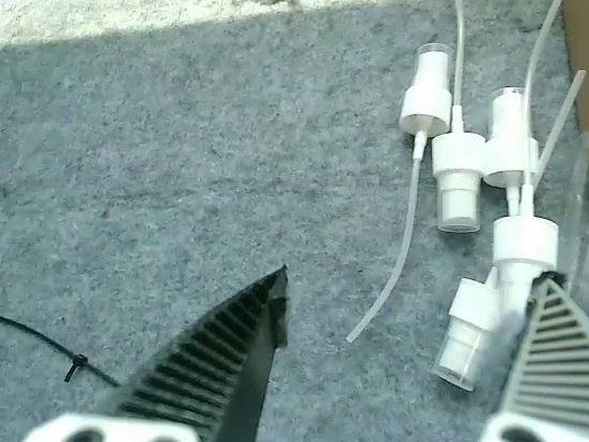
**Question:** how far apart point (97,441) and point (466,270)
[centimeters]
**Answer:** About 17.4cm, straight-line.

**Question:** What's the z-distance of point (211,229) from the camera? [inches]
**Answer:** The depth is 9.7in.

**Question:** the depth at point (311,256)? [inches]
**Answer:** About 9.1in from the camera.

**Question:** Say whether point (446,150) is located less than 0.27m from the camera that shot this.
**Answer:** yes

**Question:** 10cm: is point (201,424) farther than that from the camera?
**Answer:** no

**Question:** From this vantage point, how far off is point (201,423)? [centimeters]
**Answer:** 8.4cm from the camera.

